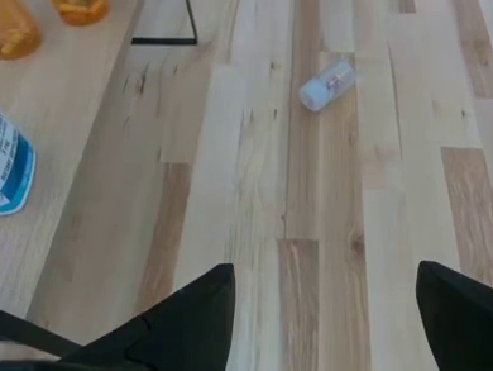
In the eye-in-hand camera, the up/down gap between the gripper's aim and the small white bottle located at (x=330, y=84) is 3 centimetres up.
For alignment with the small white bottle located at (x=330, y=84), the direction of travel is right.
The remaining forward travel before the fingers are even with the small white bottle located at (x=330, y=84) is 39 centimetres.
